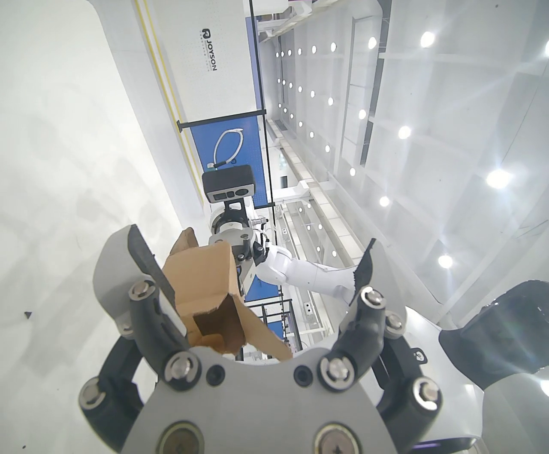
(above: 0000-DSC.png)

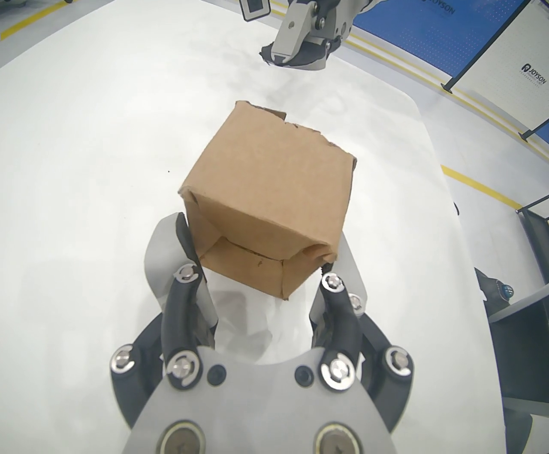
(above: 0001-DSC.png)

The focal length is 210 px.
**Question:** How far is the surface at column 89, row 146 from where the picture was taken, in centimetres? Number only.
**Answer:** 16.9

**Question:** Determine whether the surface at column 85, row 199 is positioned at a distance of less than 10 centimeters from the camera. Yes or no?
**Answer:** no

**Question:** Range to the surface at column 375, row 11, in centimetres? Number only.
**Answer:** 195.4

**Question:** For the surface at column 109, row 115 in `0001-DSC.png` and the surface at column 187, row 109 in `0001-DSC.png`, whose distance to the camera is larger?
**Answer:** surface at column 187, row 109 in `0001-DSC.png`

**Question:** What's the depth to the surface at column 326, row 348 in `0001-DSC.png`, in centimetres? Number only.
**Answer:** 6.8

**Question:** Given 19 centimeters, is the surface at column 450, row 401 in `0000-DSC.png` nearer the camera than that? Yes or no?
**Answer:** no

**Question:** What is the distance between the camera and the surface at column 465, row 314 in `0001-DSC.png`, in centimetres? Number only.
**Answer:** 20.6

